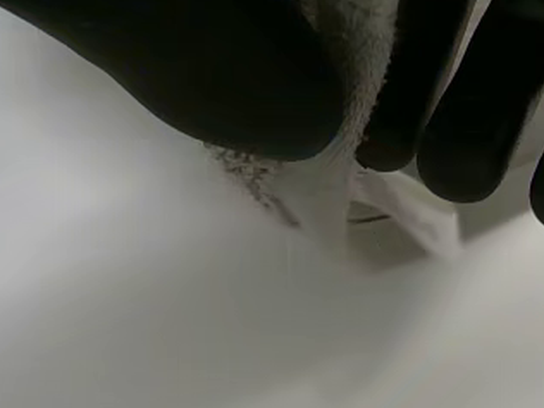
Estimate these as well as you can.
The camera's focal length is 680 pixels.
1. So how far away from us is pixel 407,338 in this picture in metres?
0.285
2. i need the depth for pixel 150,159
[metres]
0.286
3. From where this photo was taken, how far away is pixel 369,352 in metres?
0.280
4. Estimate the camera's range to pixel 476,295. [metres]
0.295
5. distance camera pixel 453,321
[metres]
0.290
